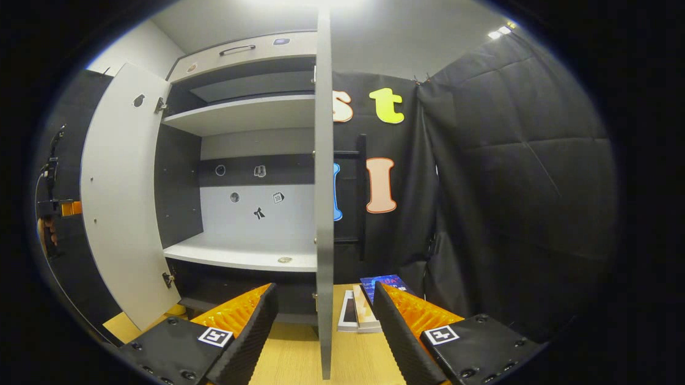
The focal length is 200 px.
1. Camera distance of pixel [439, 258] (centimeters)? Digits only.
85.7
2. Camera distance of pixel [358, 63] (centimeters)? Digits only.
101.5
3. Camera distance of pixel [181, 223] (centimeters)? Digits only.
52.6
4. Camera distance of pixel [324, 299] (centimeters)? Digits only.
16.5
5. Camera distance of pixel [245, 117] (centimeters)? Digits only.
48.8
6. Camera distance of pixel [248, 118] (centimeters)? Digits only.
50.4
